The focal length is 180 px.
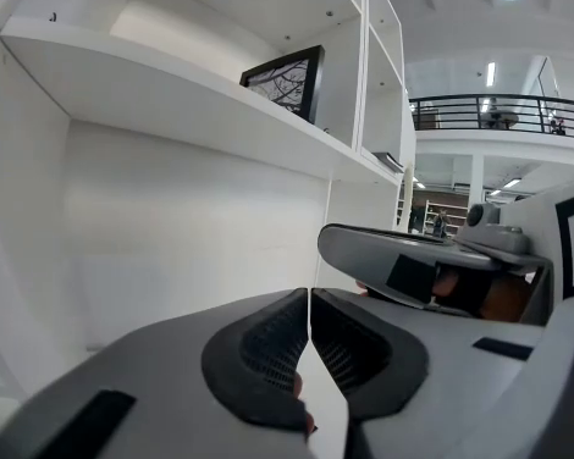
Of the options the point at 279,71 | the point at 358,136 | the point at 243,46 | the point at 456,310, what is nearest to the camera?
the point at 456,310

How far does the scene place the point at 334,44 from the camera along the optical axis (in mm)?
252

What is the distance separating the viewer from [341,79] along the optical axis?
0.828 feet

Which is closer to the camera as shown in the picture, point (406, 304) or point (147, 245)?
point (406, 304)

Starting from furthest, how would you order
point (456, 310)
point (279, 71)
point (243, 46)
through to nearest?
1. point (243, 46)
2. point (279, 71)
3. point (456, 310)

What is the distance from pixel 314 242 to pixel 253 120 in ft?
1.702

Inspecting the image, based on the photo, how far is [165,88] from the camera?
108mm

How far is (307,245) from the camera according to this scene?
2.037 ft

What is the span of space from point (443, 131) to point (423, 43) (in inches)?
87.56

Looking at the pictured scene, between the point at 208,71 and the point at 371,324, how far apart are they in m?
0.185

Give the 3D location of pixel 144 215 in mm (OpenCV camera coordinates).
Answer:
(-255, -17, 293)

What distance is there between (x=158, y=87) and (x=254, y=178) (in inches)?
12.68

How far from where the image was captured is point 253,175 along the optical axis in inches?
16.58

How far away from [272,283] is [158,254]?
323mm

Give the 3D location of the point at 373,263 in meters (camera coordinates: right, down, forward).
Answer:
(0.045, 0.019, 0.093)

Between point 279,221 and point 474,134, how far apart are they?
4459mm

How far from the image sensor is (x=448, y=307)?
0.074 m

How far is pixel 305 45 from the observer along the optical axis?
30.5 centimetres

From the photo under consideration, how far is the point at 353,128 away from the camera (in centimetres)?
24.9

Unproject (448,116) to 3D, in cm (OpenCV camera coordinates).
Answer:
(379.4, -254.2, 282.7)

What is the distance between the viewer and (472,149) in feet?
7.735

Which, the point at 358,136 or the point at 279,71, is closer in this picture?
the point at 279,71

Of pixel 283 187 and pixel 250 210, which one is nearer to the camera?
pixel 250 210
